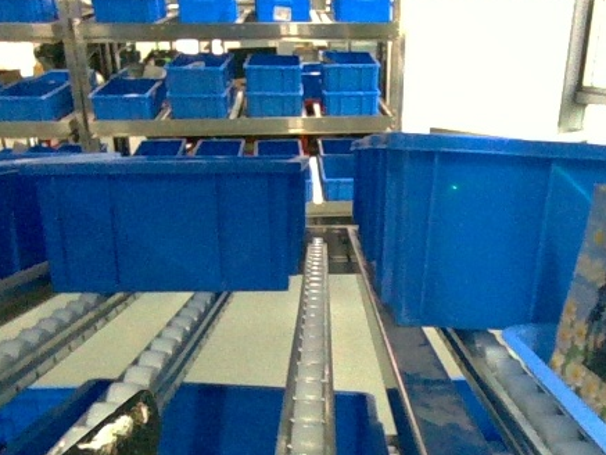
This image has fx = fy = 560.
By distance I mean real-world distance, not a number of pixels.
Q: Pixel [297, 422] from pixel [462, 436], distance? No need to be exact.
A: It comes to 12 centimeters.
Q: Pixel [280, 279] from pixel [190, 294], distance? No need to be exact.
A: It comes to 12 centimeters.
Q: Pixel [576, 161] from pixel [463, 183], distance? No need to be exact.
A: It comes to 10 centimeters.
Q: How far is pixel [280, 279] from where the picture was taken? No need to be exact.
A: That's 74 centimeters.
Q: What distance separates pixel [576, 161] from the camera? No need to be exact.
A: Somewhere near 46 centimeters.
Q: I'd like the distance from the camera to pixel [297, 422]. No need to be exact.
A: 39 centimeters or so.
